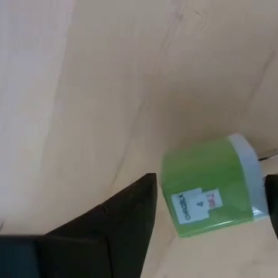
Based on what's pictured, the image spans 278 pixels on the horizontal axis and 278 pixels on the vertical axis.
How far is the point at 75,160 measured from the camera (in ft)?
0.511

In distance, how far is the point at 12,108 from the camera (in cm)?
15.9

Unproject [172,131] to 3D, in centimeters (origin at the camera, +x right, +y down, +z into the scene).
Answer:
(1.8, -0.4, 12.9)

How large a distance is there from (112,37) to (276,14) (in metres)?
0.075

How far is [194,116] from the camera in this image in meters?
0.123

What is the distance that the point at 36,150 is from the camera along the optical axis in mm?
163

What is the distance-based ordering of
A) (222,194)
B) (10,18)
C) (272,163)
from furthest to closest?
(10,18), (272,163), (222,194)

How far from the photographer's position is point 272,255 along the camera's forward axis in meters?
0.132

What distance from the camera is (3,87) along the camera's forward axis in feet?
0.512

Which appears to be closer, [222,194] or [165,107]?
[222,194]

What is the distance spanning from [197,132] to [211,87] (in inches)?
0.95

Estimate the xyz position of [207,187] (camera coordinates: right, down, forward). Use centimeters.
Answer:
(2.7, 1.9, 9.7)

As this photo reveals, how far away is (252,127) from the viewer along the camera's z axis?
114 mm

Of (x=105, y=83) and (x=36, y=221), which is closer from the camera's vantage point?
(x=105, y=83)

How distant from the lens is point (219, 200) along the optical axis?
95 millimetres

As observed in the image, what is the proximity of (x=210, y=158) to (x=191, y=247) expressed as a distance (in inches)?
2.97

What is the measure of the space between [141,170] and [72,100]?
5.4cm
